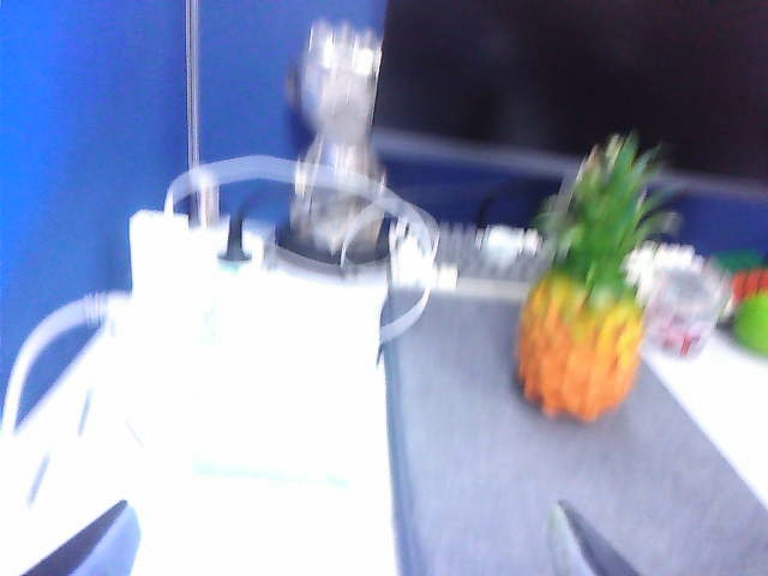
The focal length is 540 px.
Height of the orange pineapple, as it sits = 0.205 metres.
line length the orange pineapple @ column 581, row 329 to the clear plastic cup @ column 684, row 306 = 0.259 metres.
